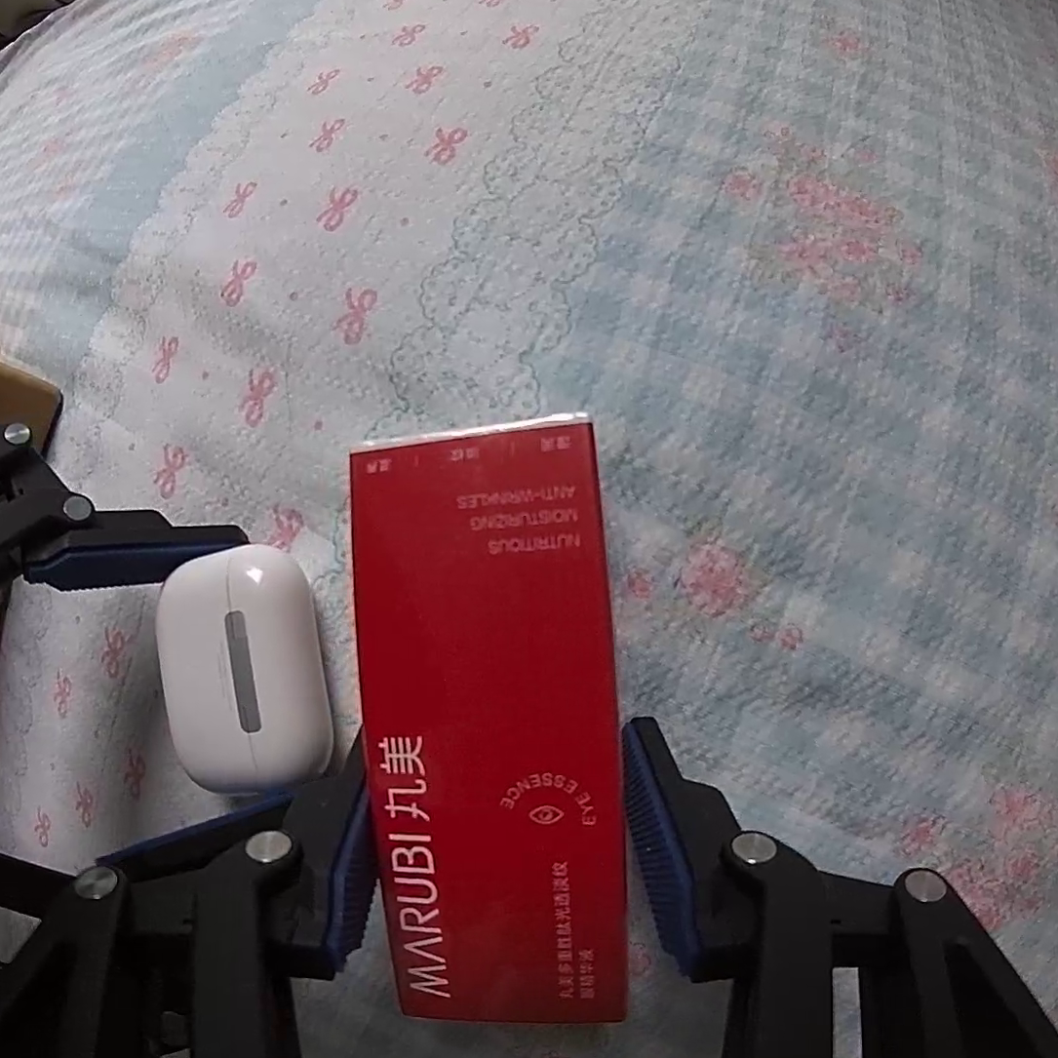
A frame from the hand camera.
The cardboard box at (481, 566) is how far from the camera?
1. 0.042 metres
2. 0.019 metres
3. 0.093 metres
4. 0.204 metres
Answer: 3. 0.093 metres
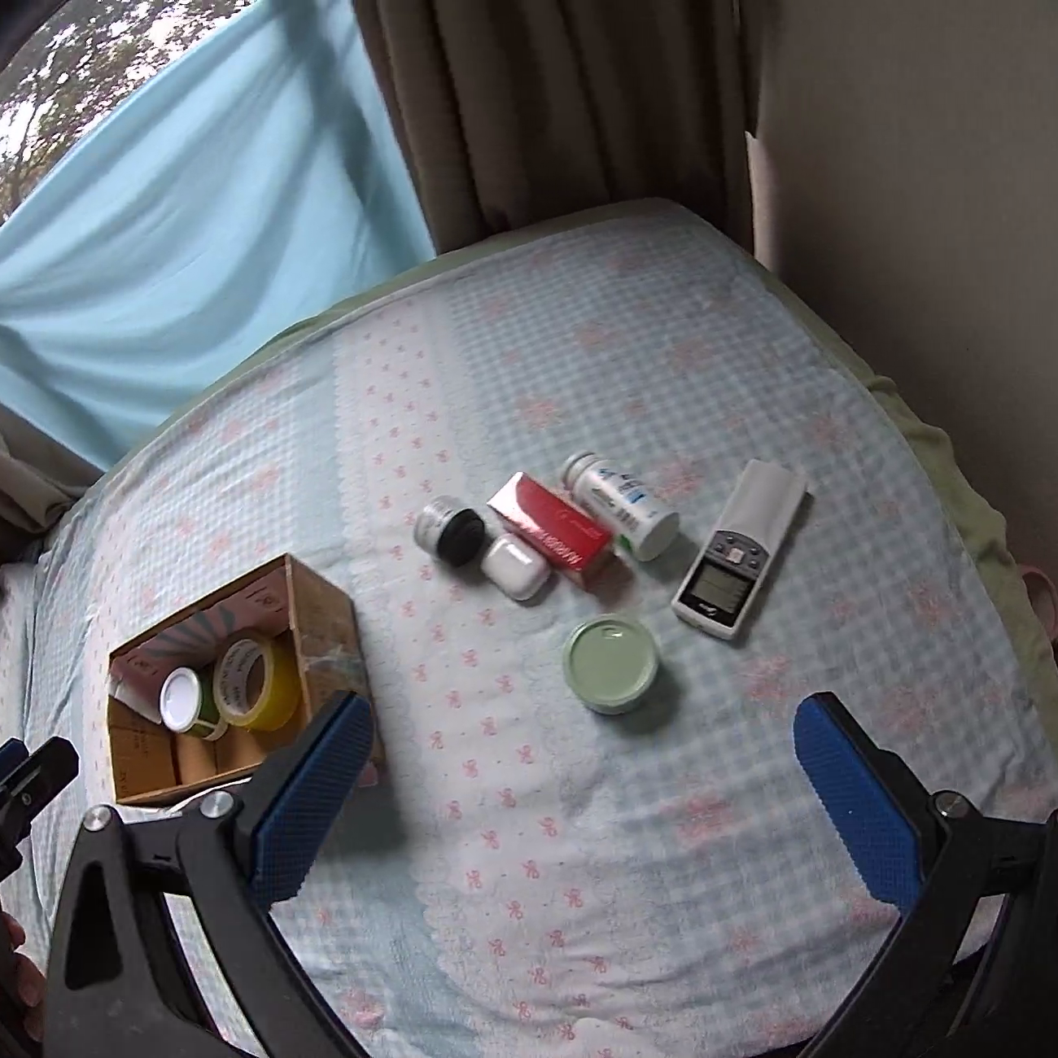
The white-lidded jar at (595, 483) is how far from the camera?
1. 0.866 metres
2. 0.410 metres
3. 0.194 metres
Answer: 2. 0.410 metres
